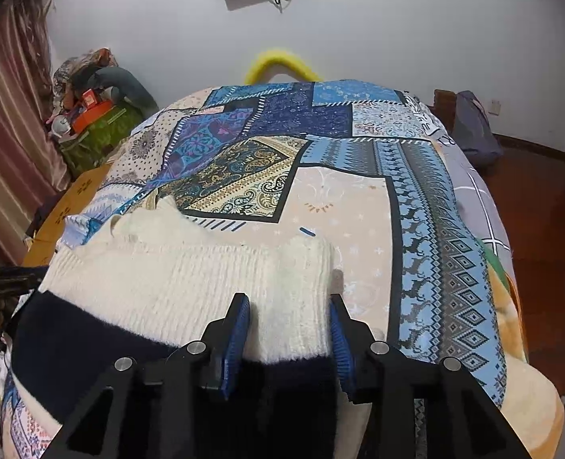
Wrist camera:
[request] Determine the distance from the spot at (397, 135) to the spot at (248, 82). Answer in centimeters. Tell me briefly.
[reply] ~117.0 cm
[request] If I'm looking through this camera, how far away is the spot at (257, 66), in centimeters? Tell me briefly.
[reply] The spot at (257, 66) sits about 113.1 cm away.
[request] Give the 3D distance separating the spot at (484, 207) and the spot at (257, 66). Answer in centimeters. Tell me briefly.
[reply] Looks like 129.4 cm.
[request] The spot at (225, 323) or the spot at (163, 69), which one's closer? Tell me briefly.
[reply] Should be the spot at (225, 323).
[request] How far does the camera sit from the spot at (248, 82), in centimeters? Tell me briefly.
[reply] 121.1 cm, roughly.
